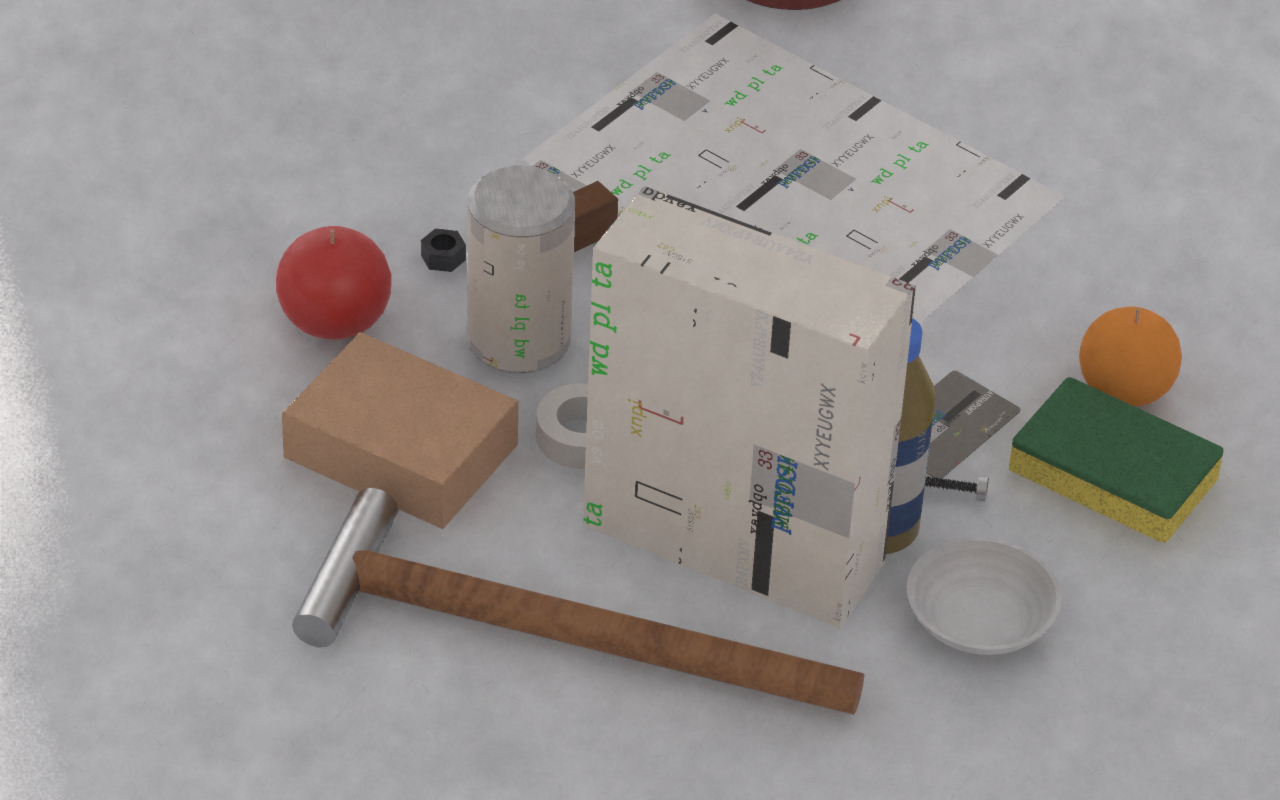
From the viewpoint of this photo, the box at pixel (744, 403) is 7.4 feet away.
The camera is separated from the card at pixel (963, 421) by 8.1 feet.
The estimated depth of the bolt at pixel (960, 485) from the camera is 7.9 feet.
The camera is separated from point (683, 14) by 9.0 feet.
